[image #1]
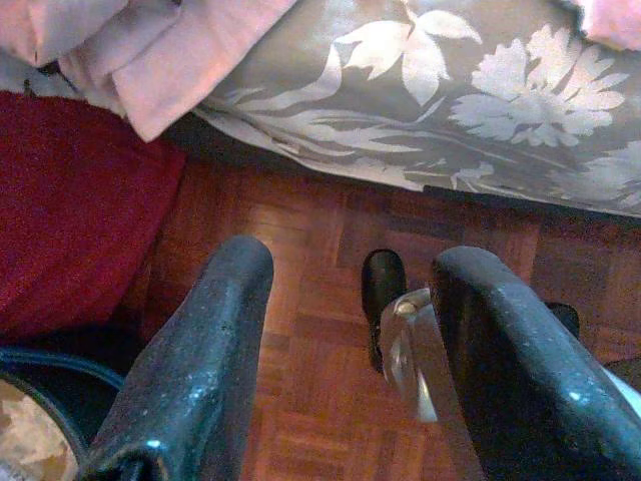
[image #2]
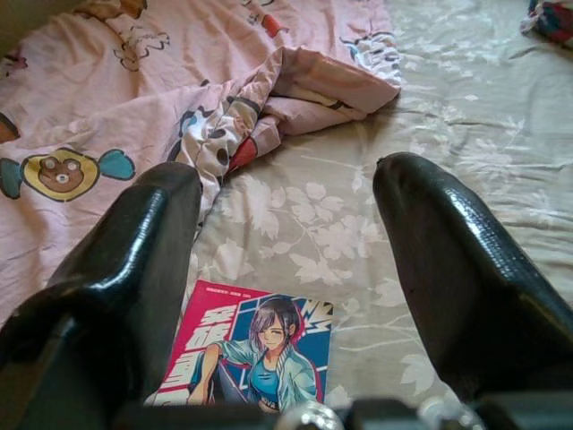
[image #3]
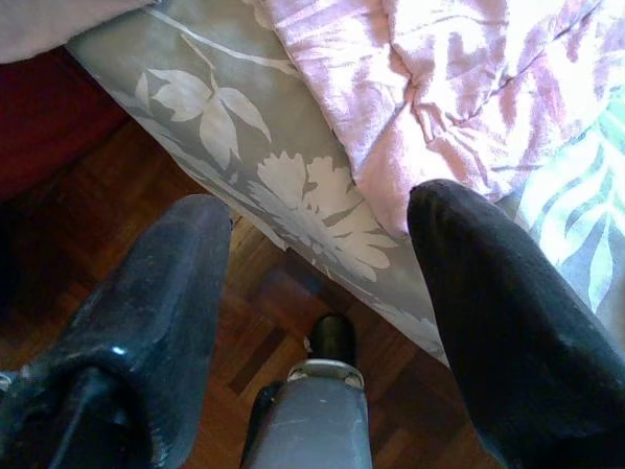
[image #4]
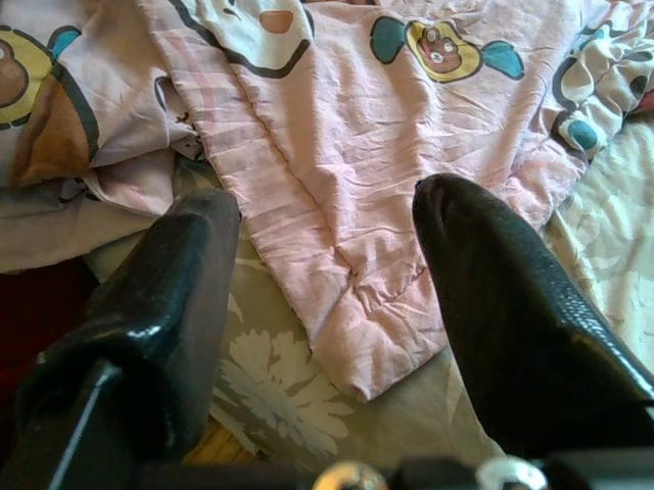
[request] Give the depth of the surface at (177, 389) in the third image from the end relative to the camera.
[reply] About 31.9cm.
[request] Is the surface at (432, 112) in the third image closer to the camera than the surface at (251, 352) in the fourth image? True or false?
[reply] True.
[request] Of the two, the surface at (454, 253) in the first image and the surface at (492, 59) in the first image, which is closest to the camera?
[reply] The surface at (454, 253) in the first image.
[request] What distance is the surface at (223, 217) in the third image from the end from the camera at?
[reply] About 44.7cm.
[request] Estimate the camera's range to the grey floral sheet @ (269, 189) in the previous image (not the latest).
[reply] About 27.5cm.
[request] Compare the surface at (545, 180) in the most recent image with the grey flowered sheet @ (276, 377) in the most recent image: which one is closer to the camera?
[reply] The grey flowered sheet @ (276, 377) in the most recent image.
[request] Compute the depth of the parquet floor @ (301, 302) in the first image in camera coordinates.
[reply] About 67.8cm.
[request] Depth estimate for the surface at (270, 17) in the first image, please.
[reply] About 24.9cm.
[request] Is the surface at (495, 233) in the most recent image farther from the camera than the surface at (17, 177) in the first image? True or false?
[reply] False.
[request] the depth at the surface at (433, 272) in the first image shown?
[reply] About 10.3cm.
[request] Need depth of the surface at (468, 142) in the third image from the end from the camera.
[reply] About 56.9cm.
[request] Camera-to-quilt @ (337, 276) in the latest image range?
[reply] About 28.3cm.
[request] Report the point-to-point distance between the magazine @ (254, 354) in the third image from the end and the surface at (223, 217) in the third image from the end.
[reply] About 17.4cm.
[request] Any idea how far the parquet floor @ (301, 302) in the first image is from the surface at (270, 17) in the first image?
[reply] About 49.2cm.
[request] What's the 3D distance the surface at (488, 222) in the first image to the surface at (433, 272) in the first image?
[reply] About 62.3cm.
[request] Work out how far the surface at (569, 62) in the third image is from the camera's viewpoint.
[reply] About 20.8cm.
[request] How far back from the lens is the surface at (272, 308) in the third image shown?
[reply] About 67.6cm.
